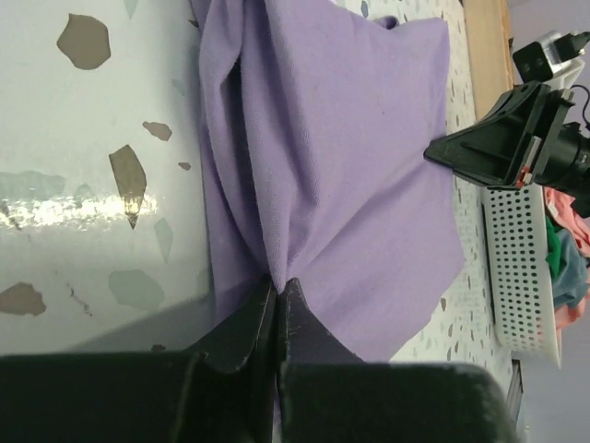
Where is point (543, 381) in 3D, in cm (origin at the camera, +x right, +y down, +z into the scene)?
(51.7, 33.5, 75.8)

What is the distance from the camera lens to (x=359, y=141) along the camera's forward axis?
8.44 inches

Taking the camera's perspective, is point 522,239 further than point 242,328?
Yes

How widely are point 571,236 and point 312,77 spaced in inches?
22.79

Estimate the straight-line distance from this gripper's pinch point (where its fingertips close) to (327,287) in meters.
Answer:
0.048

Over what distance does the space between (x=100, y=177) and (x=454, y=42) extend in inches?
22.96

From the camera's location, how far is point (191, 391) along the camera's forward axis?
0.041 metres

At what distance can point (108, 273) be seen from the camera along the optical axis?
0.111 metres

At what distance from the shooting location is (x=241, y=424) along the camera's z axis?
6.0cm

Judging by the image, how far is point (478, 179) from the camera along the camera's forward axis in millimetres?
358

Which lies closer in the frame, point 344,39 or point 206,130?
point 206,130

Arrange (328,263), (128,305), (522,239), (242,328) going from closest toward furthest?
(242,328) → (128,305) → (328,263) → (522,239)

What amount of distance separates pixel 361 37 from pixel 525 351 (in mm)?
583

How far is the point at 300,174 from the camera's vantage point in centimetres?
15.8

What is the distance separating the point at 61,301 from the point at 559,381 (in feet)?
3.063

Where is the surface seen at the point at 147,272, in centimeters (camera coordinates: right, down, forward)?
(-5.2, 1.6, 12.1)

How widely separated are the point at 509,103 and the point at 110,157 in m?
0.365

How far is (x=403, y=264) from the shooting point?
0.264 m

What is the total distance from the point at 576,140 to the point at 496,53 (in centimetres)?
33.6

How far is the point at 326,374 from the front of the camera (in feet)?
0.106

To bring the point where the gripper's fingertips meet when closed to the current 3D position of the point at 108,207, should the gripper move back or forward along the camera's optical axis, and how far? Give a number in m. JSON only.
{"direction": "back", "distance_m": 0.036}

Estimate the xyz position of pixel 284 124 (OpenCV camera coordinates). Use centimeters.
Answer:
(-0.7, -4.3, 15.4)

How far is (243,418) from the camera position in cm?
6.1

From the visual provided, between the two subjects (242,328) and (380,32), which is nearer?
(242,328)

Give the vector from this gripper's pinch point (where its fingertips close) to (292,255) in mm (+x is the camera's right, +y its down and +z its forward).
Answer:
(5, -11, 7)

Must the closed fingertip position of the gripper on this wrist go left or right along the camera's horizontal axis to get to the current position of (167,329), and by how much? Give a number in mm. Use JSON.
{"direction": "left", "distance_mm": 39}

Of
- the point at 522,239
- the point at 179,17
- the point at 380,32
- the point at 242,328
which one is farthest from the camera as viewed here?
the point at 522,239
